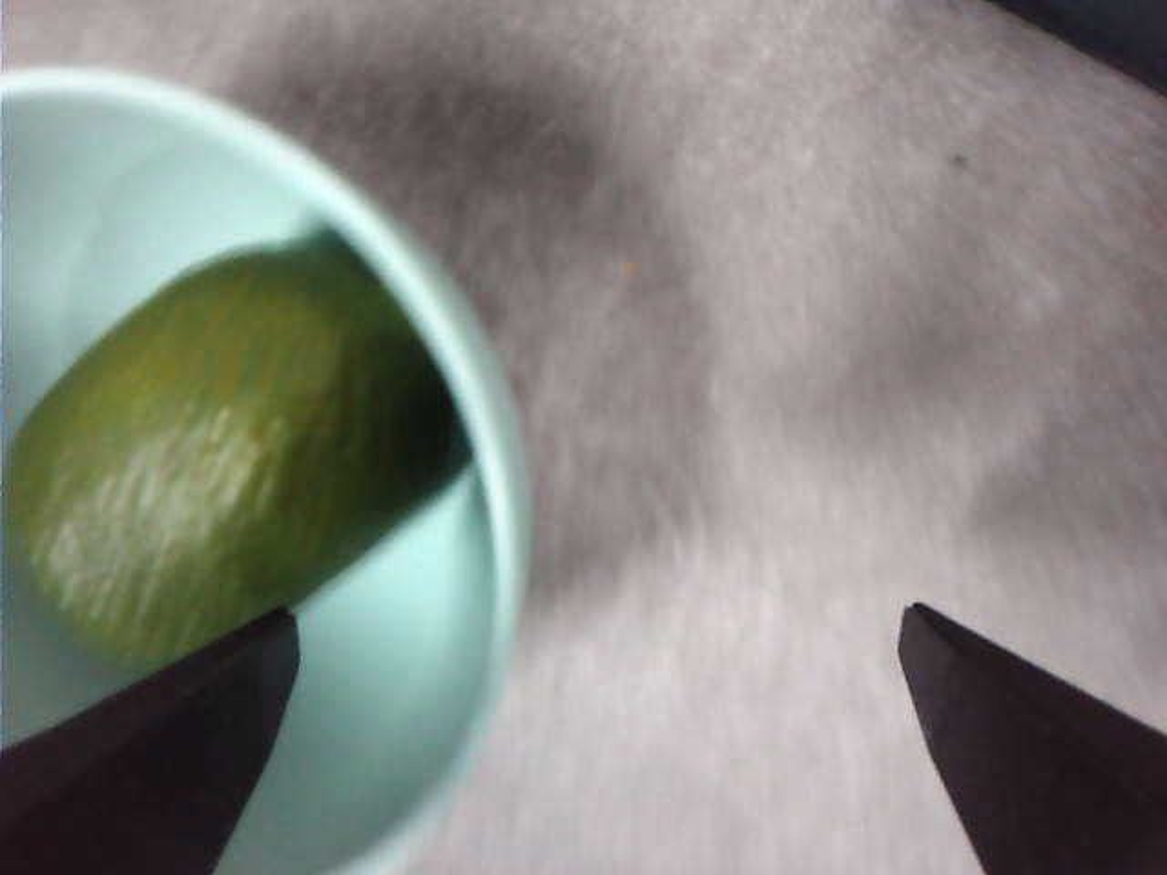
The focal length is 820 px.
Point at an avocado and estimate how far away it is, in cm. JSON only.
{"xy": [232, 445], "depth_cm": 11.0}
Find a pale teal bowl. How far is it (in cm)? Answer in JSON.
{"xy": [135, 177], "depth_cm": 12.3}
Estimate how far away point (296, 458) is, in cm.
11.2
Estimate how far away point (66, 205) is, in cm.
12.3
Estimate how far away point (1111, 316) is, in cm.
13.7
